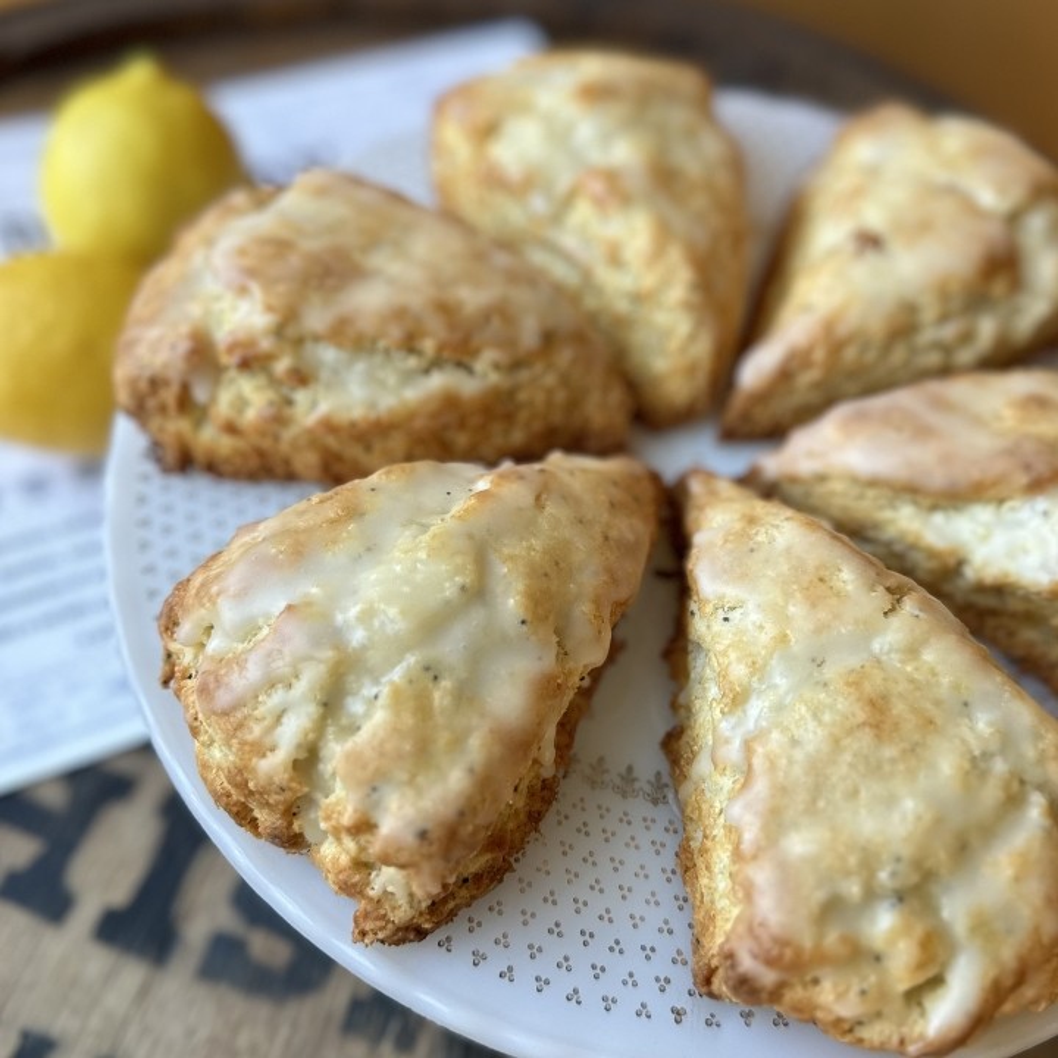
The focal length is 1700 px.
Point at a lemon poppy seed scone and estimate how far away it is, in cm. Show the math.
Position in the image: (359, 341)
Endpoints: (130, 324), (614, 363)
Size in the image = √((614 - 130)² + (363 - 324)²) = 486 px
True size ≈ 11.3 cm
Distance = focal length · true size / size in the image = 1700 · 11.3 / 486 = 39.5 cm
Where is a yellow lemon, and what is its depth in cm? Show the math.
Position in the image: (132, 162)
Endpoints: (52, 237), (202, 97)
Size in the image = √((202 - 52)² + (237 - 97)²) = 205 px
True size ≈ 5.6 cm
Distance = focal length · true size / size in the image = 1700 · 5.6 / 205 = 46.4 cm
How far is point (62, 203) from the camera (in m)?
0.467
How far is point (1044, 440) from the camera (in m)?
0.380
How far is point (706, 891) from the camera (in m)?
0.342
